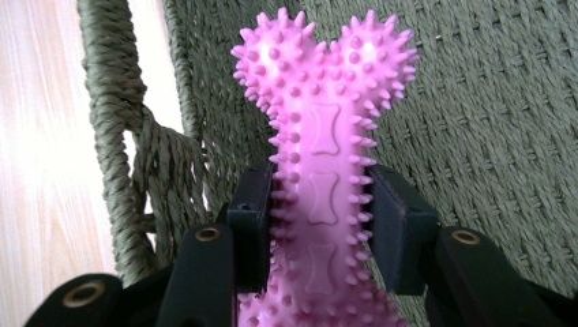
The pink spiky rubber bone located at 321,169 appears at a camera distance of eight centimetres.
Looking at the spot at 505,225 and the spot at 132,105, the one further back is the spot at 505,225.
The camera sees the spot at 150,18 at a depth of twenty-two centimetres.
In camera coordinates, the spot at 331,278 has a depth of seven centimetres.
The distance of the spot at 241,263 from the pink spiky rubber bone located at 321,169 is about three centimetres.
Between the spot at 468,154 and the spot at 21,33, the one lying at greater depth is the spot at 21,33.
